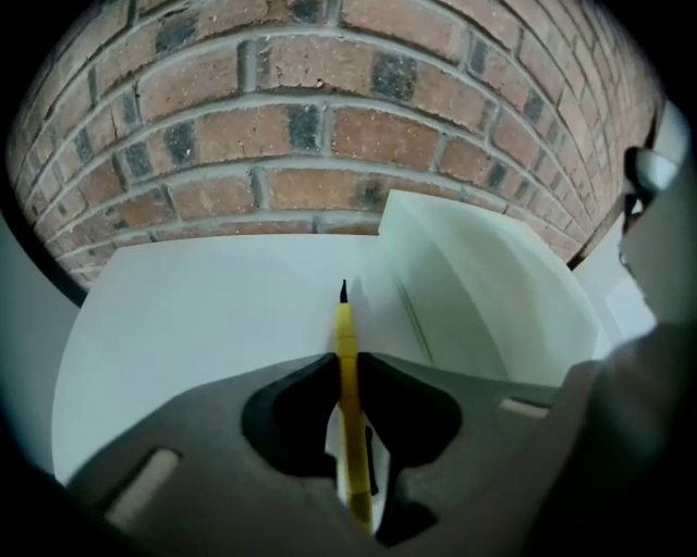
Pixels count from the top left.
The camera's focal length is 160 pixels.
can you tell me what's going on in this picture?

a gripper is holding a thin yellow tool with a dark tip over a white surface, with a brick wall behind it.

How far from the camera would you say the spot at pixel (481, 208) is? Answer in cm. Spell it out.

Twenty centimetres.

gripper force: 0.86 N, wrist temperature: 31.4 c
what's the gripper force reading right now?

the gripper force is 0.86 n.

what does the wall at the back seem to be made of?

reddish brick and mortar

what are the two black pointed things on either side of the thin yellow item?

they're the fingers of the gripper.

